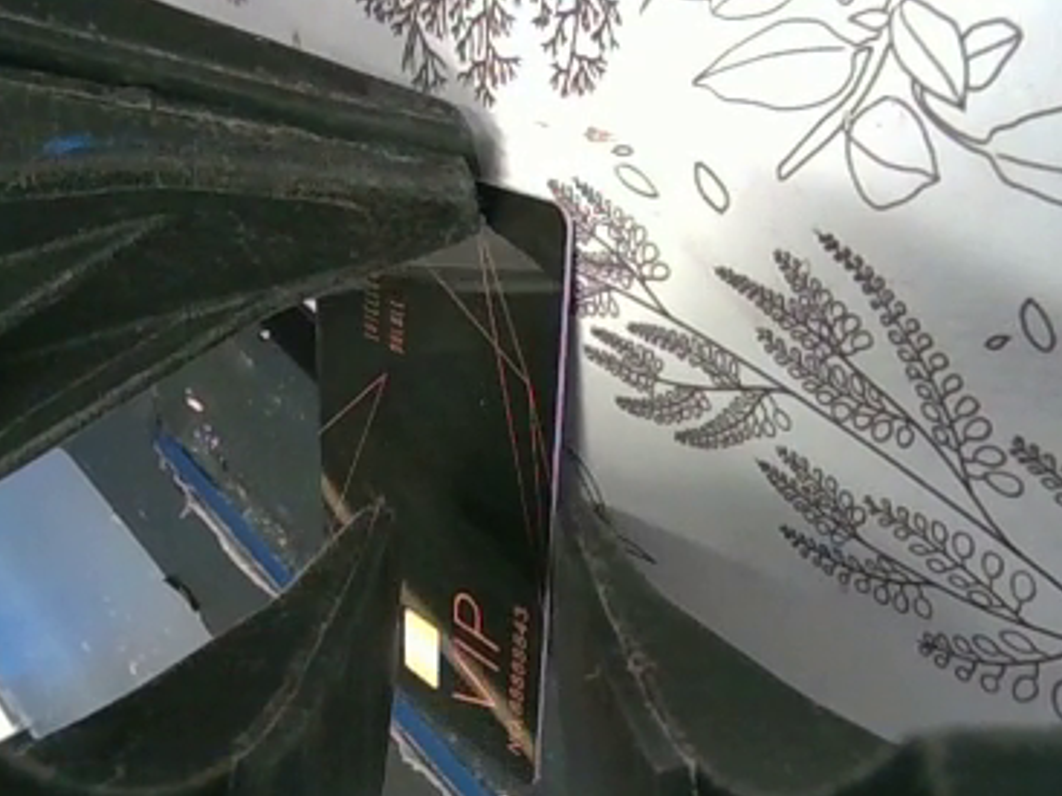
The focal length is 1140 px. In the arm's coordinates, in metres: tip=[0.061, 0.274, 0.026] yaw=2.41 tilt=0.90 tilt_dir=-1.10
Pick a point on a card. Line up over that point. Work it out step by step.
Card: at (441, 360)
Spot straight below the gripper: (546, 495)
Error right in the picture ≈ -0.022 m
Error up in the picture ≈ 0.011 m
Picture right, in the arm's axes = (cos(yaw), sin(yaw)) = (cos(2.41), sin(2.41)) = (-0.744, 0.668)
Picture up, in the arm's axes = (-sin(yaw), cos(yaw)) = (-0.668, -0.744)
Move = error right × picture right + error up × picture up = -0.022 × (-0.744, 0.668) + 0.011 × (-0.668, -0.744) = (0.009, -0.023) m
Target = tip + move = (0.061, 0.274) + (0.009, -0.023) = (0.070, 0.251) m
Distance to move = √(0.009² + (-0.023)²) = 0.025 m
Lined up to begin with (within 0.02 m)? 0.025 ≥ 0.02, so no
